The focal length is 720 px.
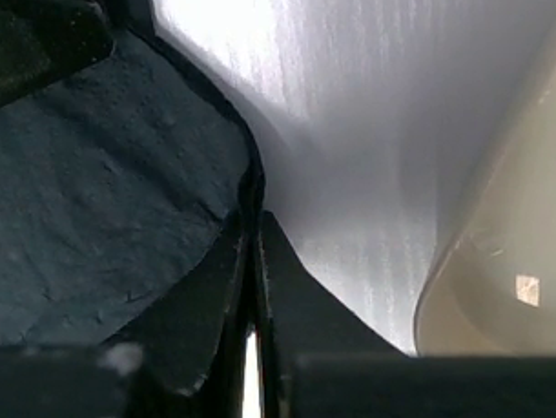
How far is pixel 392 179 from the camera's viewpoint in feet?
0.45

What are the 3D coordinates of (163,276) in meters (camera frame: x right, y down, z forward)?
(-0.026, 0.015, 0.166)

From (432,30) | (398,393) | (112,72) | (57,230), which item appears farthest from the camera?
(57,230)

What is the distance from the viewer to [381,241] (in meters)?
0.14

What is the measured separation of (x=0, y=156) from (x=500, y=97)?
0.365 feet

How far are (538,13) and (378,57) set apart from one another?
0.03 metres

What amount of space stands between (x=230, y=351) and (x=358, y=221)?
67mm

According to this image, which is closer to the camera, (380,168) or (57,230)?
(380,168)

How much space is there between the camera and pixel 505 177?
12.8 cm

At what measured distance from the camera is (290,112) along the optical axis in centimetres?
13.6

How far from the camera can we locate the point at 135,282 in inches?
6.68

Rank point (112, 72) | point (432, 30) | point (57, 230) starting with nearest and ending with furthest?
point (432, 30) → point (112, 72) → point (57, 230)

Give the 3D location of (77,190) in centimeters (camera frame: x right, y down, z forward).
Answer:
(-4.6, -0.4, 16.2)

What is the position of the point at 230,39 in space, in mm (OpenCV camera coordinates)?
(-9, -32, 132)

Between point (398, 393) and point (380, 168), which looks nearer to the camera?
point (398, 393)

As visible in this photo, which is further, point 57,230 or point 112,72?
point 57,230

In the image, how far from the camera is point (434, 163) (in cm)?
13.2

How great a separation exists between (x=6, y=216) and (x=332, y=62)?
0.308 feet

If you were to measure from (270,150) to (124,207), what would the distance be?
0.125 feet

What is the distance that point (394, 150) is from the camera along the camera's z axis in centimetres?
13.3

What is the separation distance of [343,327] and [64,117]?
8.9 centimetres

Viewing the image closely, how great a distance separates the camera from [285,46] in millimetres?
129

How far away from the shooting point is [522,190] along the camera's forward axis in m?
0.13
